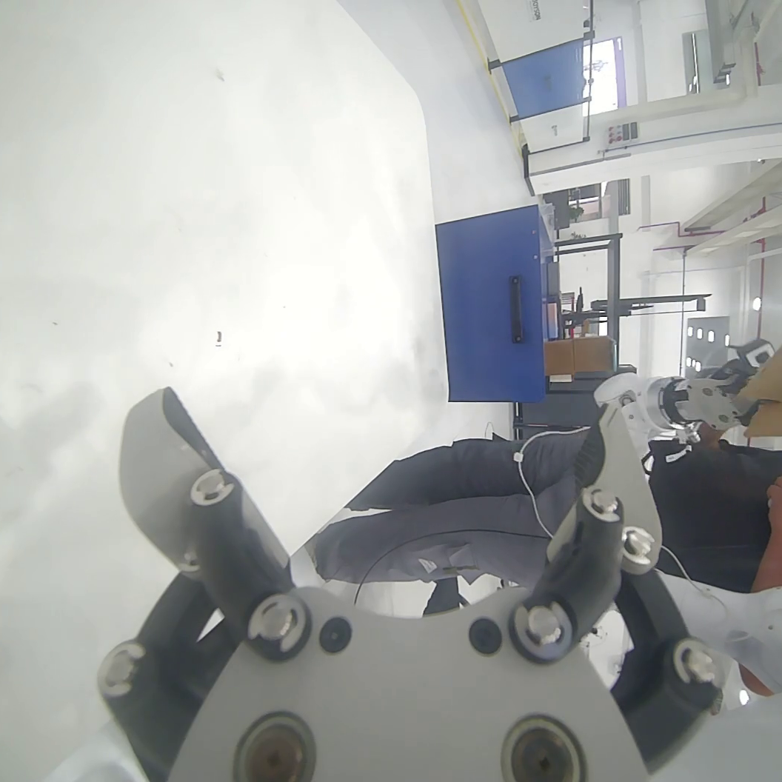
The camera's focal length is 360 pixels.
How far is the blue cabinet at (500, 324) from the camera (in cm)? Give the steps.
True size ~ 39.1 cm
Opposite edges: (492, 213), (506, 402)
Size in the image = sqrt((506 - 492)**2 + (402 - 213)**2) = 190 px
Distance = focal length * true size / size in the image = 360 * 39.1 / 190 = 74.1 cm
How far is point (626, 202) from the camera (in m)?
5.995
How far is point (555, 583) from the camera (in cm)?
6.9
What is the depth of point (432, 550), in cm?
88.3
